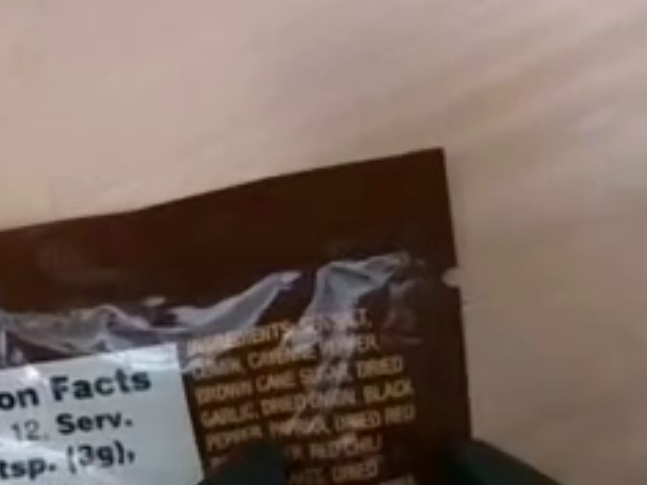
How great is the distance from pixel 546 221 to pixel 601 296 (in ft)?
0.033

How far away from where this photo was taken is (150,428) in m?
0.101

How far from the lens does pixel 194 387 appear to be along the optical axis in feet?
0.329

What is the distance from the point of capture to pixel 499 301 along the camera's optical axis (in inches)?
3.85

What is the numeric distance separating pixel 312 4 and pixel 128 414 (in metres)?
0.050

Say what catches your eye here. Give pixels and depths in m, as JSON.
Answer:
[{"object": "brown packet", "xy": [133, 387], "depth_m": 0.101}]

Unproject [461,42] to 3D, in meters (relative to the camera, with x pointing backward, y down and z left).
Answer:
(-0.095, -0.020, -0.014)

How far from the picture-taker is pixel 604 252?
0.315 feet

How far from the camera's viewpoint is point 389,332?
0.099 metres

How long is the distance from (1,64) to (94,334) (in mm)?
32

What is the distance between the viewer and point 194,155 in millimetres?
99

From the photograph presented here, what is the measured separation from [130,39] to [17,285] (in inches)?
1.21

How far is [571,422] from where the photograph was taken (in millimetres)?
99

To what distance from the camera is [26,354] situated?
102 millimetres

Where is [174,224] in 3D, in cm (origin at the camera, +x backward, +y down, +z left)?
(-10.0, -0.2, 1.7)
